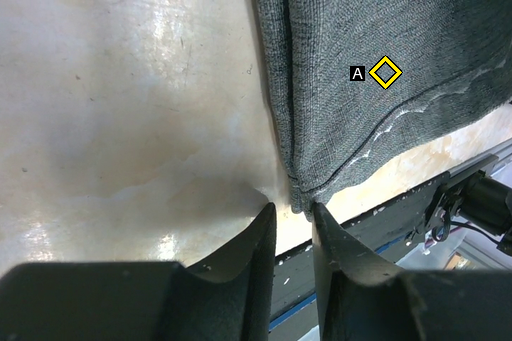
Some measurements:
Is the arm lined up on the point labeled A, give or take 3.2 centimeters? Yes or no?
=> no
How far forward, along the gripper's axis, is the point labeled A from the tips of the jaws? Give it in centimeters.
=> 5.0 centimeters
